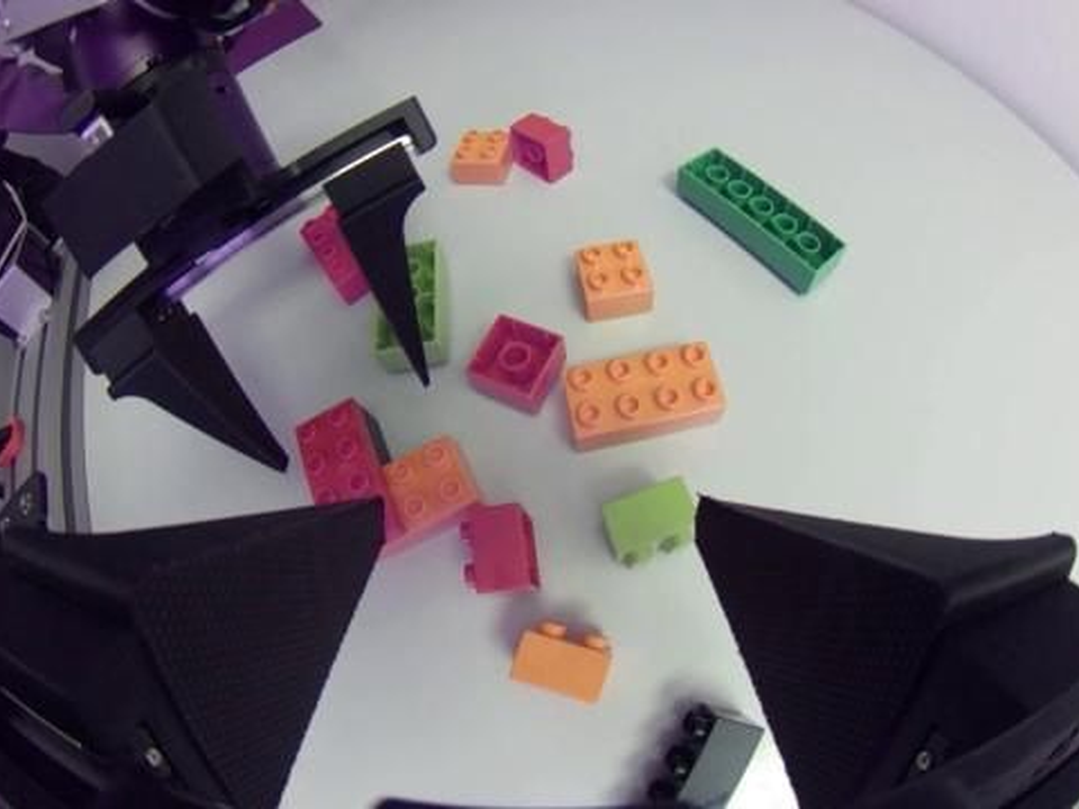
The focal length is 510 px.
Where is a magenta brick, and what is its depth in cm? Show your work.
Position in the image: (513, 369)
Opposite edges: (480, 344), (554, 381)
Span in pixels = √((554 - 480)² + (381 - 344)²) = 83 px
True span ≈ 3.7 cm
Depth = focal length · true span / span in pixels = 510 · 3.7 / 83 = 22.7 cm
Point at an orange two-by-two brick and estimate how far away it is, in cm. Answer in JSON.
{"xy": [558, 664], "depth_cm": 15.1}
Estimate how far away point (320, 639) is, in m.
0.075
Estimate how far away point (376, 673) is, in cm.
18.1
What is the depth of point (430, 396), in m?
0.236
